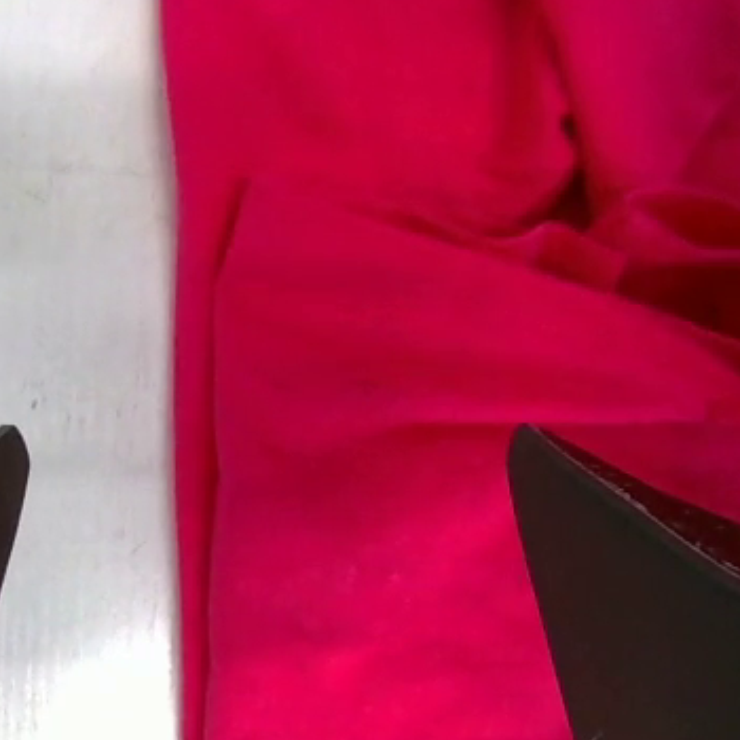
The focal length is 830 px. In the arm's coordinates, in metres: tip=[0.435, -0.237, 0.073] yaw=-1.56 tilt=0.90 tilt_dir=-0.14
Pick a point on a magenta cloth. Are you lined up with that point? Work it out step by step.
Magenta cloth: at (561, 125)
Spot straight below the gripper: (207, 420)
Offset right in the image ≈ 0.089 m
Offset up in the image ≈ 0.074 m
Image right, in the arm's axes = (cos(yaw), sin(yaw)) = (cos(-1.56), sin(-1.56)) = (0.011, -1.000)
Image up, in the arm's axes = (-sin(yaw), cos(yaw)) = (1.000, 0.011)
Move = offset right × image right + offset up × image up = 0.089 × (0.011, -1.000) + 0.074 × (1.000, 0.011) = (0.075, -0.088) m
Target = tip + move = (0.435, -0.237) + (0.075, -0.088) = (0.510, -0.325) m
Length of the move = √(0.075² + (-0.088)²) = 0.116 m
Lined up (within 0.02 m)? 0.116 ≥ 0.02, so no
